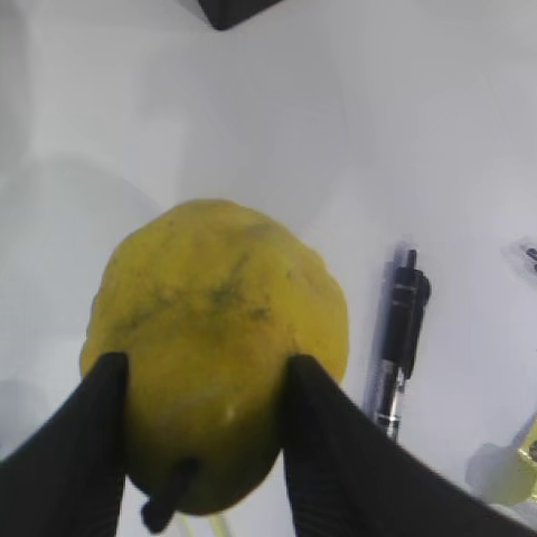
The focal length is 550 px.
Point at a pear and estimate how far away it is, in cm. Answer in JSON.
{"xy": [213, 324], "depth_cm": 10.9}
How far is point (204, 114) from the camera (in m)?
0.252
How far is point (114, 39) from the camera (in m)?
0.251
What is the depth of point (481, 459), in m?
0.251
